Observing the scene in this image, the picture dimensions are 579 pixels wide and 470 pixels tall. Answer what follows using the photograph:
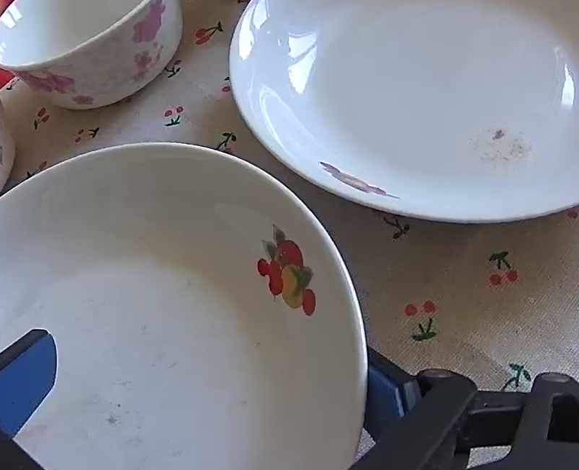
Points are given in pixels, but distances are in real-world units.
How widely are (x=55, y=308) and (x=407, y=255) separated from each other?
12.3 cm

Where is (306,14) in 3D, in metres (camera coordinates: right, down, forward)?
(0.010, -0.102, 0.236)

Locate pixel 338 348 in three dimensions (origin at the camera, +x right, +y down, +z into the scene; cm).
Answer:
(1.2, 2.7, 12.7)

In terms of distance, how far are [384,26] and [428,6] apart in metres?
0.026

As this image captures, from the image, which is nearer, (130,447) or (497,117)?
(130,447)

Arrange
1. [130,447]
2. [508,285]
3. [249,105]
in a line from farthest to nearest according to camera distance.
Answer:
[249,105] > [508,285] > [130,447]

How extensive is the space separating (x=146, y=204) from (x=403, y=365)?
0.321 ft

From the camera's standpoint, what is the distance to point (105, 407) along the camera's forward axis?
0.153m

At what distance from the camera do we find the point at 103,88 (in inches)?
9.21

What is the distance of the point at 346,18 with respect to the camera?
0.802 ft

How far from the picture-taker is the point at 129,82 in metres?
0.240

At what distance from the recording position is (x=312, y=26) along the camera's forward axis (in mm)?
237

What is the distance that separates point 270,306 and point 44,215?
8.8cm

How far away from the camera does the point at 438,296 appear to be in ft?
0.559

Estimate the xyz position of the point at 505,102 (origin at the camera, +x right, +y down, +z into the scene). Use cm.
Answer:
(9.1, -5.3, 20.5)

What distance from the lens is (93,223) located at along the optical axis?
177 mm

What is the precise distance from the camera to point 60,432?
0.150 meters

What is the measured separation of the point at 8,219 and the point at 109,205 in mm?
38

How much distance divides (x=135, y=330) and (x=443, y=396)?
0.358ft

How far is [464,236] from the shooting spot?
179 millimetres

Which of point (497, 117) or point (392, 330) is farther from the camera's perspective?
point (497, 117)

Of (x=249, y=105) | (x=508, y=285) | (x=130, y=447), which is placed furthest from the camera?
(x=249, y=105)

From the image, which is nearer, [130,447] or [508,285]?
[130,447]
